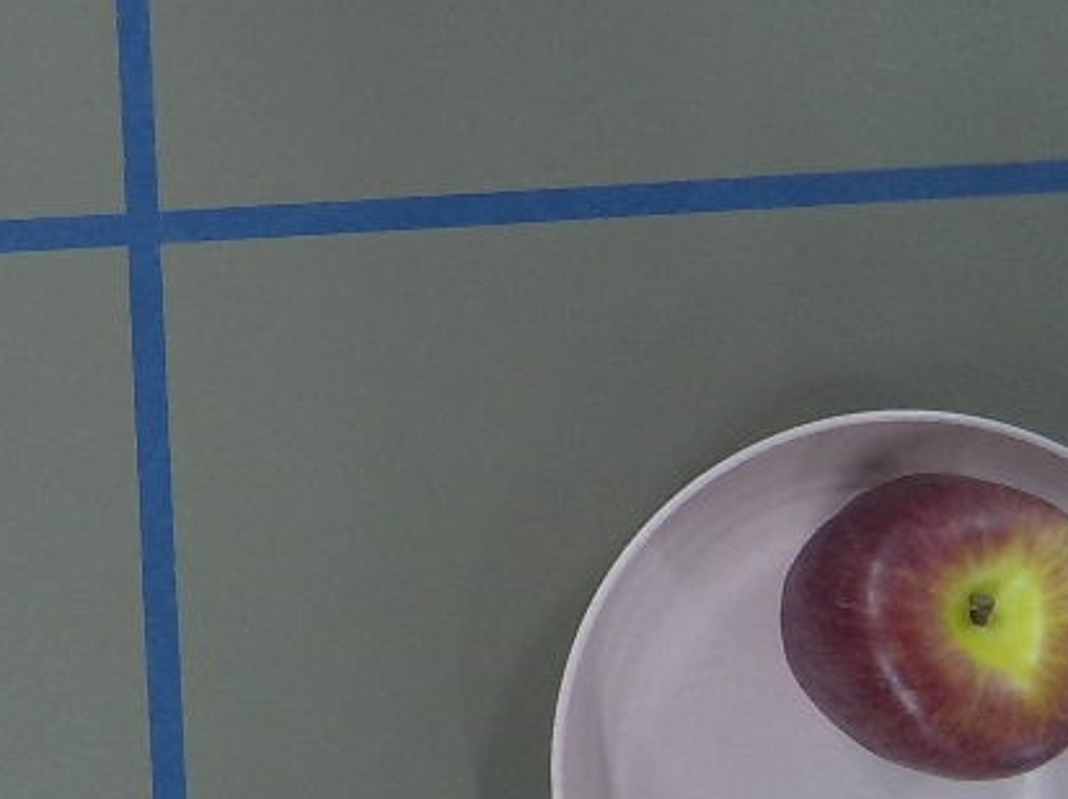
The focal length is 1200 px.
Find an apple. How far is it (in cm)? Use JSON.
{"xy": [952, 606], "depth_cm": 29.3}
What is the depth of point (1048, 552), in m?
0.29
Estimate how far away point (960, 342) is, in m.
0.36
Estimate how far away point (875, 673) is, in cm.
29.4
